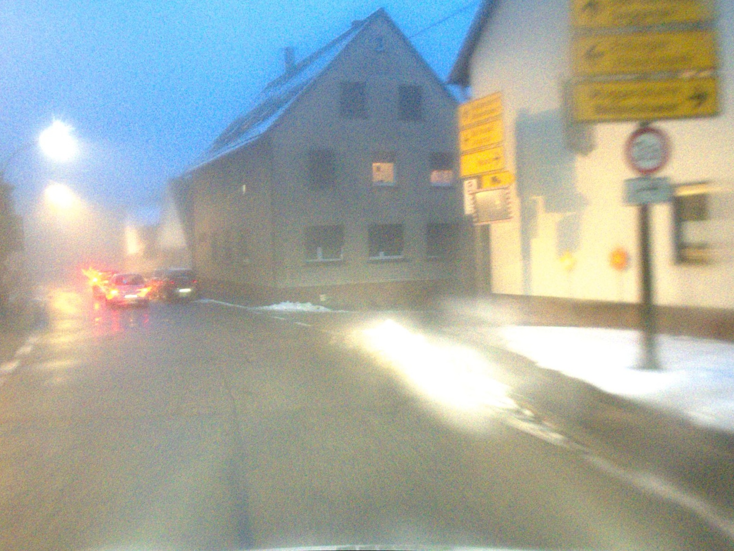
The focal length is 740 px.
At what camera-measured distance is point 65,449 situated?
6.54m

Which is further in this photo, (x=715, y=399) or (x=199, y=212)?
(x=199, y=212)

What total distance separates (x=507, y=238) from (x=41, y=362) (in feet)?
33.4

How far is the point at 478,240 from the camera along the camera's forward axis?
52.7 ft

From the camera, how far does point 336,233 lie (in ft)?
102

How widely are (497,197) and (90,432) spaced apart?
1014 cm

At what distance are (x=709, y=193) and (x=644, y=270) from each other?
1709 mm

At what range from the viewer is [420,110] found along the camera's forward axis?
1270 inches

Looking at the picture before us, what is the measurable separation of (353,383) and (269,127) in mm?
21009

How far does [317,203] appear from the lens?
100ft

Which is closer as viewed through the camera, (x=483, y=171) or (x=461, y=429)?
(x=461, y=429)

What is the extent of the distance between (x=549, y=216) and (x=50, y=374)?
1026 centimetres

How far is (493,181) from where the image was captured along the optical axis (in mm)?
15374

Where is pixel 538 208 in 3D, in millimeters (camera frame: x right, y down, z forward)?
(3751, -1389, 16218)

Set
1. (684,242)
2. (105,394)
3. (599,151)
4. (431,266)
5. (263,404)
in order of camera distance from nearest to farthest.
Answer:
(263,404) → (105,394) → (684,242) → (599,151) → (431,266)

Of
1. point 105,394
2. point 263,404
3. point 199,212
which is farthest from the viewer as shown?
point 199,212

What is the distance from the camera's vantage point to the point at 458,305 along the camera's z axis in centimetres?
3336

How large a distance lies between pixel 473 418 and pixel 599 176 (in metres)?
8.24

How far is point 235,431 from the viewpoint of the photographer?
23.7 feet

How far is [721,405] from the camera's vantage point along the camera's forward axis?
298 inches

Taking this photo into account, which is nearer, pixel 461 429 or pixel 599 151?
pixel 461 429

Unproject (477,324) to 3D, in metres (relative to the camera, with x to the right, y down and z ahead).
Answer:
(2.43, 1.02, 16.30)

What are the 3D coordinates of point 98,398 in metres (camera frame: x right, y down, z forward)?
(-3.33, 1.45, 9.16)
